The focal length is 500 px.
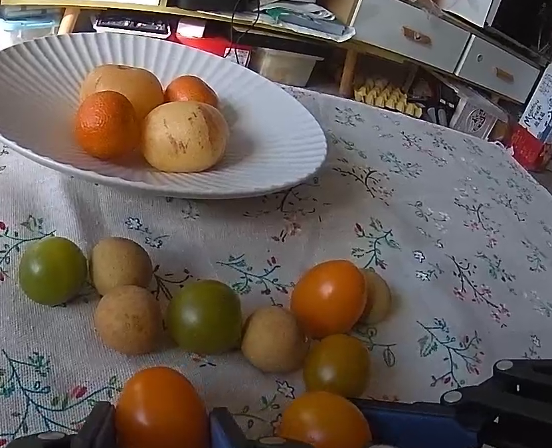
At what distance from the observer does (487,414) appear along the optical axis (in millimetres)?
143

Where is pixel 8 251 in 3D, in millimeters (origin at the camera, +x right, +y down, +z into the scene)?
(-112, 9, 187)

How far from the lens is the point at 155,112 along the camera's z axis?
0.253 meters

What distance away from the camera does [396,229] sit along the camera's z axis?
30.6 centimetres

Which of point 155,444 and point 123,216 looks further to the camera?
point 123,216

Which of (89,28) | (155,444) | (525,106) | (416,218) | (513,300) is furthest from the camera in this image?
(525,106)

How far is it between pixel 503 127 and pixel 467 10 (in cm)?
50.1

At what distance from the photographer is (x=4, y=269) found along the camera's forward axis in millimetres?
179

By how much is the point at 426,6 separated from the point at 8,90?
140.8 cm

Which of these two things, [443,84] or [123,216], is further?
[443,84]

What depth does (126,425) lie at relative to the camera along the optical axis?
0.123m

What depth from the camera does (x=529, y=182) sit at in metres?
0.557

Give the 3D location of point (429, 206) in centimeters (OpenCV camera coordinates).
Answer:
(11.8, -1.6, 36.7)

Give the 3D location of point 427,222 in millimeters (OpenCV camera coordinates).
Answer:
(110, -4, 346)

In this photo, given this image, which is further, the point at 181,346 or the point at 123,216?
the point at 123,216

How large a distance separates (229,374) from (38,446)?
10.2cm

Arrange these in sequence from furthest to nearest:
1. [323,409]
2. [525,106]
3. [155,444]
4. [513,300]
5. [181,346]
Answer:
[525,106]
[513,300]
[181,346]
[323,409]
[155,444]

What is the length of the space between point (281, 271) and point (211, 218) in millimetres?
45

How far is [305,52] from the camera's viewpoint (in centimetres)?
135.5

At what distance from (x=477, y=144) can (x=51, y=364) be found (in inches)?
22.11

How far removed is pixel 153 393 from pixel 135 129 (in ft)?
0.512

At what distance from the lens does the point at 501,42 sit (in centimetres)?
155.5

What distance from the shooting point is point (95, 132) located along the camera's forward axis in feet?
0.758
